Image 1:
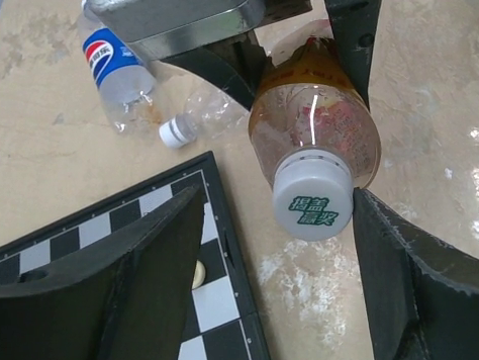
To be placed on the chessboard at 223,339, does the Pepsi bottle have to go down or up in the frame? down
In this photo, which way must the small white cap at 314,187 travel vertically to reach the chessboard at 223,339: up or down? down
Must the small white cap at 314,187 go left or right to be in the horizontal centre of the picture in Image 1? left
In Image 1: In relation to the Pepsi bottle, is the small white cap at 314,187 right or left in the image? right
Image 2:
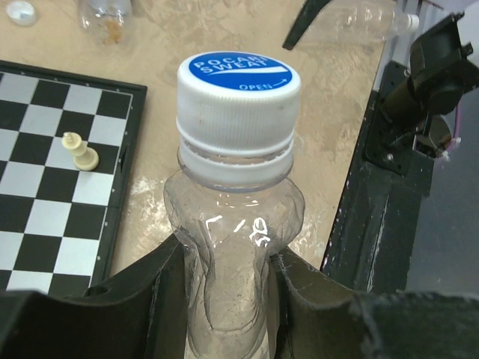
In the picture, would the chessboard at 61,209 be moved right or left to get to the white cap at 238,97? right
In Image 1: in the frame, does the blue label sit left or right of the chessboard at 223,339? left
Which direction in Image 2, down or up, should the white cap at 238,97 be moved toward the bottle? down
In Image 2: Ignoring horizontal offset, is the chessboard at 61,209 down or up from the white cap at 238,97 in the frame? down
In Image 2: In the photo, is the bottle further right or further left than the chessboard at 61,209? right
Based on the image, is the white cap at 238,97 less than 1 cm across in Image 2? no
